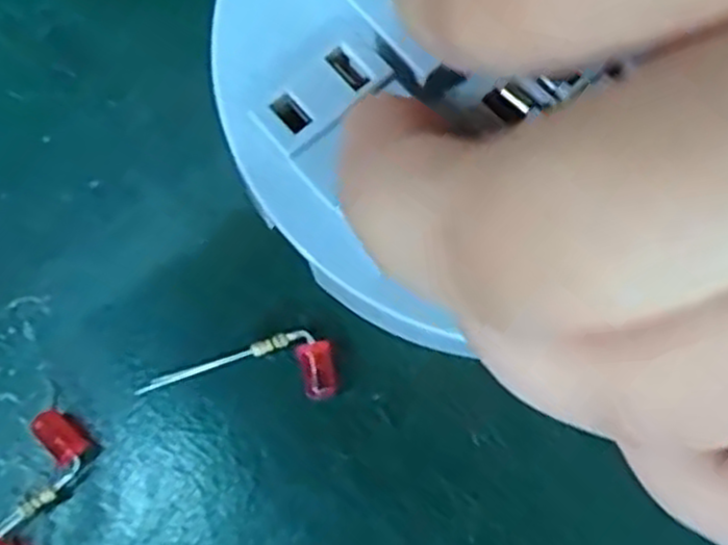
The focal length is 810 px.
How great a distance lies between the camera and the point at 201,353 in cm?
13.3

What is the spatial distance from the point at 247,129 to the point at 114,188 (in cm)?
3.2

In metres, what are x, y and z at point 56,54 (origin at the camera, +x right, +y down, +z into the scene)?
(-0.057, -0.041, 0.152)

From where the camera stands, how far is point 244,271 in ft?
0.45

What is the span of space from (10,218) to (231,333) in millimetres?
46

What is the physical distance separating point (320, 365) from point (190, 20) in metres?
0.07

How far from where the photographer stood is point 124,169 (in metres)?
0.15

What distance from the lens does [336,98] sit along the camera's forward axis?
11.9 cm

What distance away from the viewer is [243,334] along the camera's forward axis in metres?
0.13

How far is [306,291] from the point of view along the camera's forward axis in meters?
0.14

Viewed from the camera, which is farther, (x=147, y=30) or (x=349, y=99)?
(x=147, y=30)

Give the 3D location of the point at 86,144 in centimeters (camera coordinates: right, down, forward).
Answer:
(-5.0, -2.3, 14.8)

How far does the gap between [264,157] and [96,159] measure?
3.9 centimetres

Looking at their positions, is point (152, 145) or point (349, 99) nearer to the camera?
point (349, 99)

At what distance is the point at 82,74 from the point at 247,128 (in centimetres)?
4.4

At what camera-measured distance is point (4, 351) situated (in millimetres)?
136

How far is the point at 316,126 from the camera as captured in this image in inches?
4.64

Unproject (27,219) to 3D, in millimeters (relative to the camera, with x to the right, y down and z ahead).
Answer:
(-60, -9, 144)

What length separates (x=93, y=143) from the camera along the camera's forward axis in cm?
14.8

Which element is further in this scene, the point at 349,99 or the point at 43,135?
the point at 43,135
